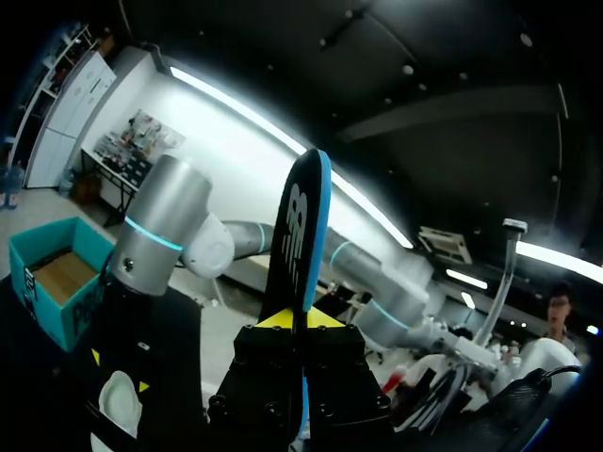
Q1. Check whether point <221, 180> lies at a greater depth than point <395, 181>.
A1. No.

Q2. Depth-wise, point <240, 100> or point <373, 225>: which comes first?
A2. Point <240, 100>.

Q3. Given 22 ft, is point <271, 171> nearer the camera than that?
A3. Yes.

